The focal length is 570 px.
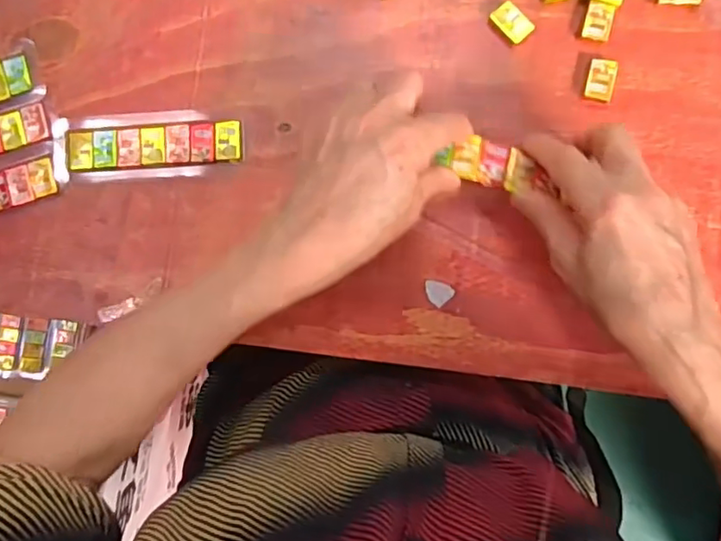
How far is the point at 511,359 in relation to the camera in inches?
15.29

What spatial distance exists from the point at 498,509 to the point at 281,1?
0.334 metres

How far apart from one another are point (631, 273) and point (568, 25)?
18.3 centimetres

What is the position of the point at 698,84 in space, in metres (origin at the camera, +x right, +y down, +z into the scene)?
(0.214, -0.121, 0.381)

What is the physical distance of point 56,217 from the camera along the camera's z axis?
0.372 metres

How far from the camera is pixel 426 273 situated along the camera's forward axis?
38.3 cm

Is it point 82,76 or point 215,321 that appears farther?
point 82,76

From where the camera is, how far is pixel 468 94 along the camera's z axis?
38.2cm

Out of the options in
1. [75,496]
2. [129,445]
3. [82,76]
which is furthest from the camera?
[82,76]

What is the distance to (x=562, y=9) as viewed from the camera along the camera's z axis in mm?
374

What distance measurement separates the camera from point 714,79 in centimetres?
38.1

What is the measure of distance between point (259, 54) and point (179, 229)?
131 mm

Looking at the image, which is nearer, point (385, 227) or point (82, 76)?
point (385, 227)

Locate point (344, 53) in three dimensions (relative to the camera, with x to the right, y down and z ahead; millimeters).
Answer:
(-12, -147, 374)

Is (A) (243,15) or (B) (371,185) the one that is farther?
(A) (243,15)

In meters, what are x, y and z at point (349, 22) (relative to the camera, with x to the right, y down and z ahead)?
(-0.008, -0.169, 0.374)

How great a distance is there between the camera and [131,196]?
0.375 m

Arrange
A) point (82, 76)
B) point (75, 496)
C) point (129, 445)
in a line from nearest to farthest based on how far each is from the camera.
point (75, 496) → point (129, 445) → point (82, 76)

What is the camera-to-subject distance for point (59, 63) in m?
0.368

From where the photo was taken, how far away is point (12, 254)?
37.4cm

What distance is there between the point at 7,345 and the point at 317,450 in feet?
1.831

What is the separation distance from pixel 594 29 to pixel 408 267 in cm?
19.5

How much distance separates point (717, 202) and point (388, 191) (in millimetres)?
235
